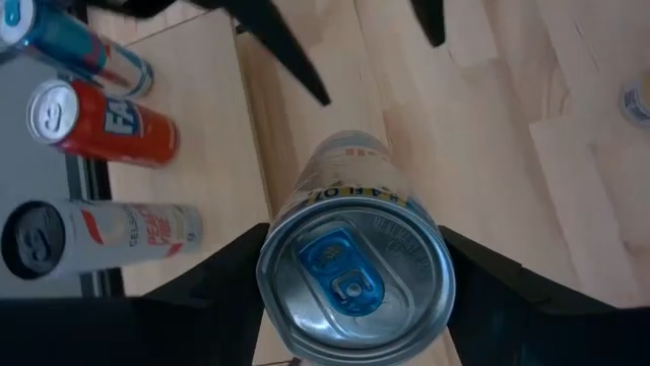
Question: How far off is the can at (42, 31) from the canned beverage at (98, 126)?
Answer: ~10.0 cm.

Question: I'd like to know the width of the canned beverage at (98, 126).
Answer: ~5.9 cm.

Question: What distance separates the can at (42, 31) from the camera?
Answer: ~28.6 cm.

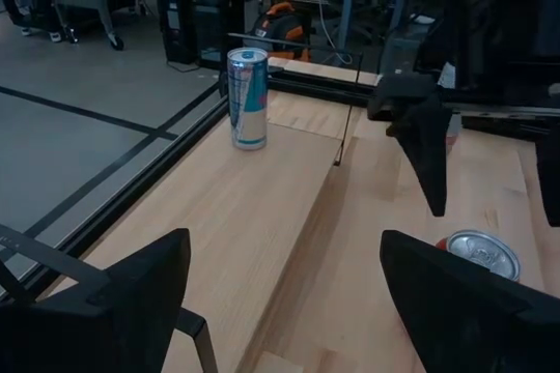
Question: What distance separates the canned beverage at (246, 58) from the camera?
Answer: ~43.3 cm.

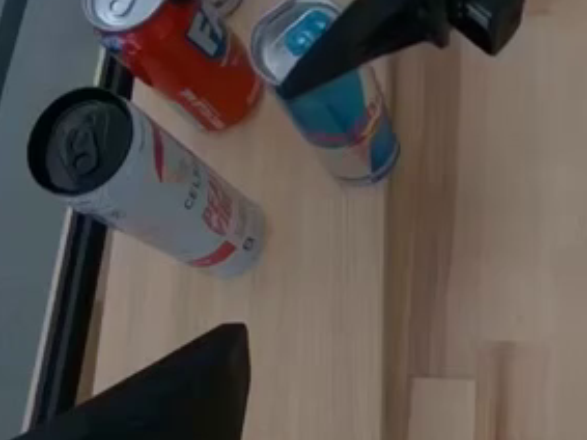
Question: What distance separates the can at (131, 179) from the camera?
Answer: ~30.9 cm.

